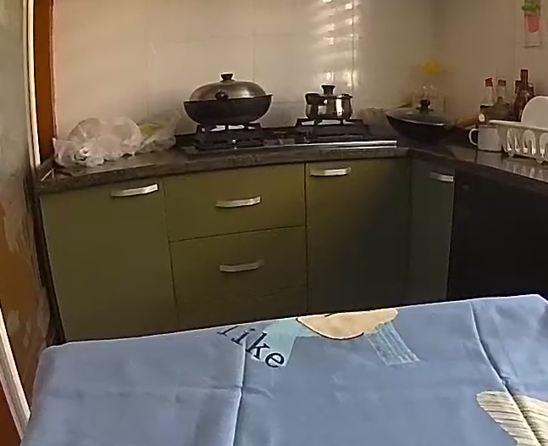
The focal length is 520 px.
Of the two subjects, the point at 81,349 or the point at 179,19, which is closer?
the point at 81,349

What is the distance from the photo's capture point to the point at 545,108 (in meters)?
1.60

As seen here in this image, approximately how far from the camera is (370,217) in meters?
1.85

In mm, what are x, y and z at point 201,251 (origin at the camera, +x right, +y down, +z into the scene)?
(-241, 90, 1720)

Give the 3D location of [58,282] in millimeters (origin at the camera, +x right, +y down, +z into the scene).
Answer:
(-712, 171, 1614)

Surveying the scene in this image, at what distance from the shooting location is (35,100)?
5.375ft

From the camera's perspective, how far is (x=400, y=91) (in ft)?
7.71

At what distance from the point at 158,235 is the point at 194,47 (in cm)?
86.9

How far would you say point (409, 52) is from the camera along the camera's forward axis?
2323 millimetres

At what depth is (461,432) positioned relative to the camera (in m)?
0.41

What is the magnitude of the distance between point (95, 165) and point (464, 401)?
1551mm

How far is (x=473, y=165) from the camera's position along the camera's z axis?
1.49 m

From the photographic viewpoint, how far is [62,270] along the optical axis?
1610mm

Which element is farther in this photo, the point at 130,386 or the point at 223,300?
the point at 223,300

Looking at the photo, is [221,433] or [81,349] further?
[81,349]

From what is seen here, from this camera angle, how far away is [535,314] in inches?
23.18

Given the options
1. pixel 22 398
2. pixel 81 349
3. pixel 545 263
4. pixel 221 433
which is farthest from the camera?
pixel 545 263

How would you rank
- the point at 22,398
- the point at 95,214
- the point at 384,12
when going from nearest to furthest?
the point at 22,398 → the point at 95,214 → the point at 384,12

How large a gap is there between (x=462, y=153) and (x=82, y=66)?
58.73 inches

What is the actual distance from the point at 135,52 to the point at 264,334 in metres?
1.76

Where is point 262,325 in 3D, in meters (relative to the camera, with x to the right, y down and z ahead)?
(-0.014, 0.116, 0.590)

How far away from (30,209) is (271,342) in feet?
4.10

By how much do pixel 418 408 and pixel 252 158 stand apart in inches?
52.18
